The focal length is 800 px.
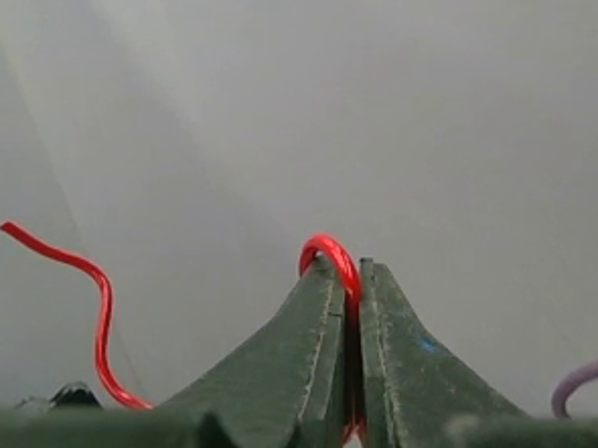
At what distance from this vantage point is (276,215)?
86.0 centimetres

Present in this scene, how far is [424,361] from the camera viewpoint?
3.70 inches

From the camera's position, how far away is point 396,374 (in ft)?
0.296

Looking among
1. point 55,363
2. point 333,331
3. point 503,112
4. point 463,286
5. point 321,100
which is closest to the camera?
point 333,331

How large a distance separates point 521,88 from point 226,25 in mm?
286

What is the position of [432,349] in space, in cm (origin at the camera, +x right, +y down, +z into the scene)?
(1.7, 1.5, 9.8)

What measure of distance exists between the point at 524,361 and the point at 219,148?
0.393 metres

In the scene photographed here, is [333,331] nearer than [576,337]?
Yes

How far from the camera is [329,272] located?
13.4cm

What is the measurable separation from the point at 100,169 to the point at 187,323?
21.8cm

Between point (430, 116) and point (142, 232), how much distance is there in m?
0.398

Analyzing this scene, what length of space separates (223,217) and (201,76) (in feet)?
0.548

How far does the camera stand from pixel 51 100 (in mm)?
926

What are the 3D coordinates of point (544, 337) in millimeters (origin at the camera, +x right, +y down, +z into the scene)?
(254, 117, 812)

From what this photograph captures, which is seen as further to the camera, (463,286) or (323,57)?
(463,286)

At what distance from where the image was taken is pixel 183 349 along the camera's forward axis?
1.036 meters

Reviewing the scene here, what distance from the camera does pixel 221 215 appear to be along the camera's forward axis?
0.893 meters

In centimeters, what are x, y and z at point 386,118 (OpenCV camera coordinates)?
(8.3, -10.0, 74.5)

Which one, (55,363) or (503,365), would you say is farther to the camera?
(55,363)

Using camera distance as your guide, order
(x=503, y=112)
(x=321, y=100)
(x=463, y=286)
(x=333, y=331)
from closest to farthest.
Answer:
(x=333, y=331) → (x=503, y=112) → (x=321, y=100) → (x=463, y=286)

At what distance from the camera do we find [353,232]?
0.829 m

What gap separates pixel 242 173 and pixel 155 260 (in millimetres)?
194

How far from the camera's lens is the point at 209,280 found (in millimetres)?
953
